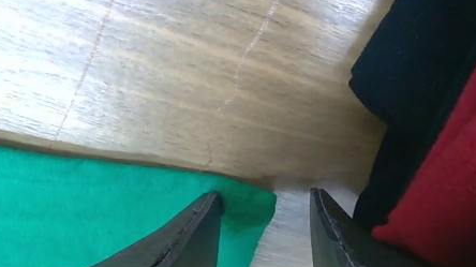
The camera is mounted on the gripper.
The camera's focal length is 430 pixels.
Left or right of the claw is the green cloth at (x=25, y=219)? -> Left
